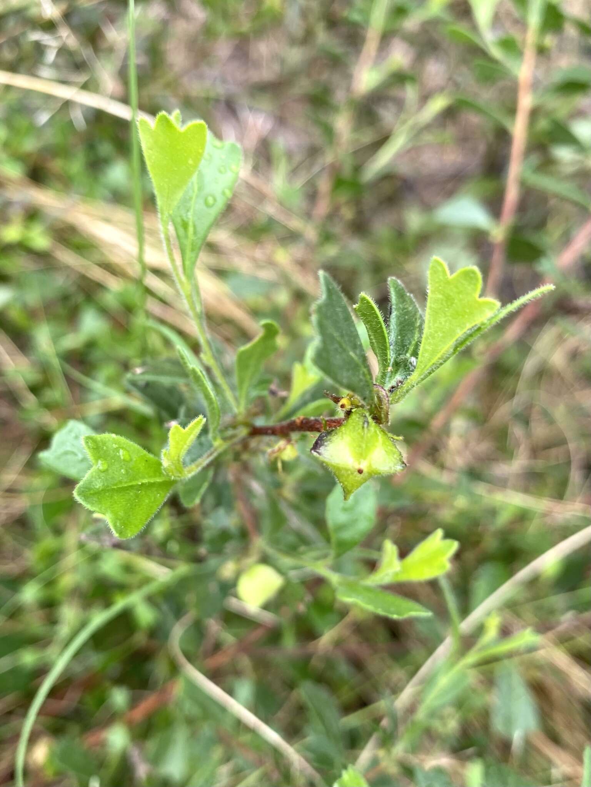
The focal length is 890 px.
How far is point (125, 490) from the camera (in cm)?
10.7
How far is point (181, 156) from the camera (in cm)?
10.8
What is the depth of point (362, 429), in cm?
10.0
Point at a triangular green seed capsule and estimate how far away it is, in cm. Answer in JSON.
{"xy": [358, 452], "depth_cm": 9.8}
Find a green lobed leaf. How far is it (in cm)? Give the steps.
Pixel: (205, 198)
Endpoints: (183, 268), (227, 142)
Span in pixels = √((227 - 183)² + (268 - 142)²) = 133 px
Physical span ≈ 1.8 cm
Distance from the camera = focal length × physical span / span in pixels = 890 × 1.8 / 133 = 12.0 cm
